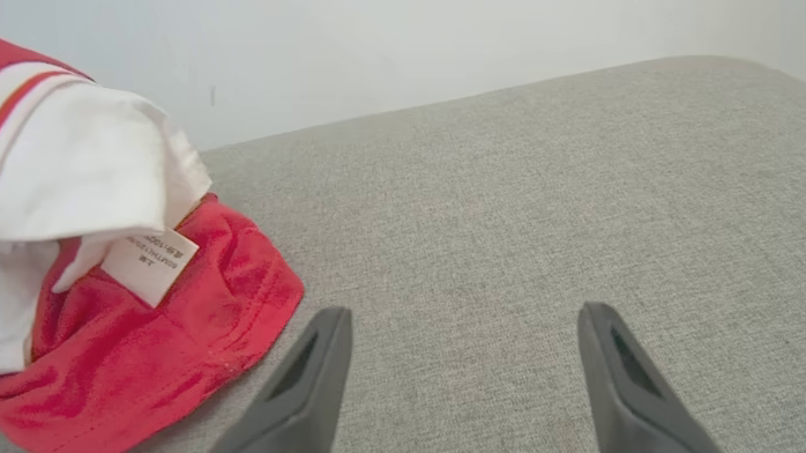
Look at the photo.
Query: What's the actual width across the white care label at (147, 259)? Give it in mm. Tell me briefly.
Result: The width across the white care label at (147, 259) works out to 23 mm.
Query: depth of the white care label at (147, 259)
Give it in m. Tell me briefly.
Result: The white care label at (147, 259) is at a depth of 0.21 m.
